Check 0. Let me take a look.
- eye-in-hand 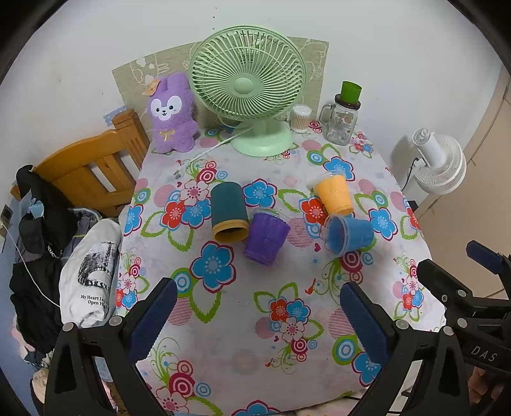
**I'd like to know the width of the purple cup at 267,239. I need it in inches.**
2.4 inches

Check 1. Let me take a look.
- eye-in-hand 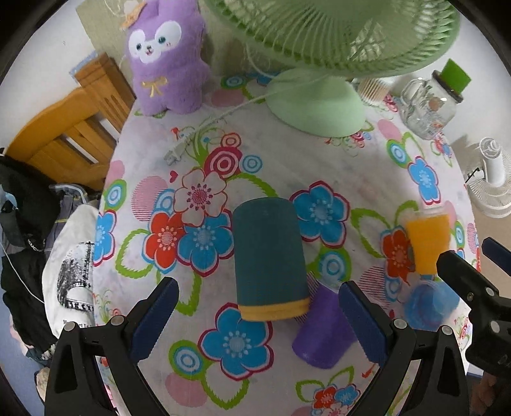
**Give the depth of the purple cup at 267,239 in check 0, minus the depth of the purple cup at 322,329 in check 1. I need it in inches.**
6.9 inches

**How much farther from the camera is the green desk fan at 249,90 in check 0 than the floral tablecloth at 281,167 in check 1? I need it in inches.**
1.7 inches

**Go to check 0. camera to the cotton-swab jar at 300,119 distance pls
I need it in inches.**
19.7 inches

